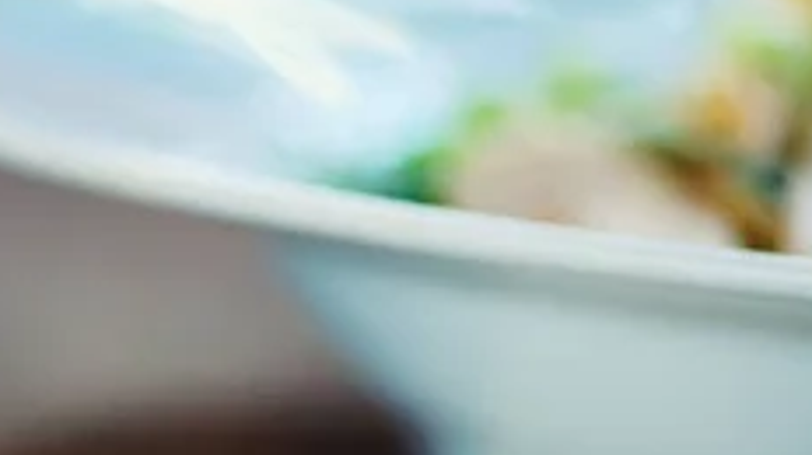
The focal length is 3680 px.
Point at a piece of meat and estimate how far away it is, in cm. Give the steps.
Pixel: (579, 183)
Endpoints: (456, 159), (733, 225)
Size in pixels = sqrt((733 - 456)**2 + (225 - 159)**2) = 285 px
Physical size ~ 3.9 cm
Depth = focal length * physical size / size in pixels = 3680 * 3.9 / 285 = 50.4 cm
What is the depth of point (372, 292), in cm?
49.3
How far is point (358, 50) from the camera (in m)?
0.621
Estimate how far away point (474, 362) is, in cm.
48.6
